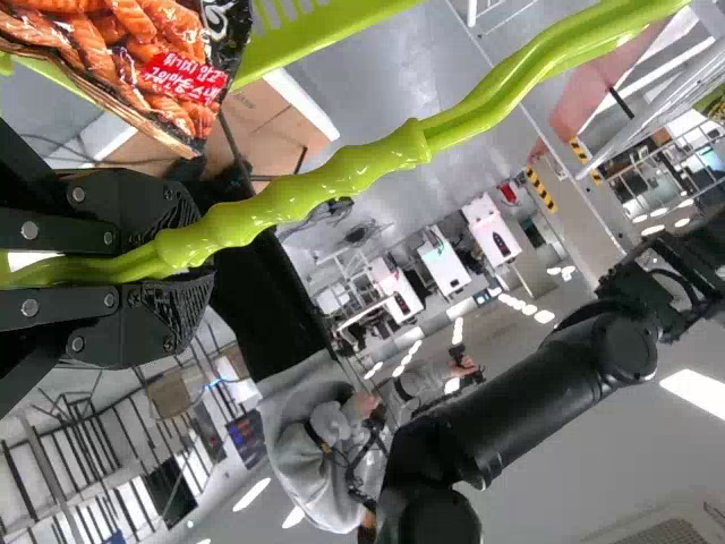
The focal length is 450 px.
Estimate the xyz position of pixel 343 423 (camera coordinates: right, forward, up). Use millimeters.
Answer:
(-57, 1411, -494)

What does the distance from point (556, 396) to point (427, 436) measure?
0.130 meters

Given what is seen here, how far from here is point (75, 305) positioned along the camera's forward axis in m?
0.144

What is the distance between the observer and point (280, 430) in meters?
1.466

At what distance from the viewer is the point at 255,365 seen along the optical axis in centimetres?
154.9

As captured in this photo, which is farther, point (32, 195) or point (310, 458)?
point (310, 458)

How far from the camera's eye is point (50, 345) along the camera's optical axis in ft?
0.483

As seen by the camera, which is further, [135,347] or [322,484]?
[322,484]

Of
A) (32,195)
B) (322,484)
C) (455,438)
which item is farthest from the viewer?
(322,484)

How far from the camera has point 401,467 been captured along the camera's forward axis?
0.409 m

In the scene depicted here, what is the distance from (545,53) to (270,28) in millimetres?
279

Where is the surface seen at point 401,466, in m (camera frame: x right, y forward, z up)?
(0.037, 0.409, -0.183)

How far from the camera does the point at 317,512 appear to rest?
4.765ft

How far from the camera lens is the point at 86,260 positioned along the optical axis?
160 mm

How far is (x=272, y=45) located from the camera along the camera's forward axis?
0.364 m

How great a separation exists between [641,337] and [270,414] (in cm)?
127.8

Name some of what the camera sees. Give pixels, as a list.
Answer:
- green basket handle (363, 167)

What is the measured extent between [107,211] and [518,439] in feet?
1.256
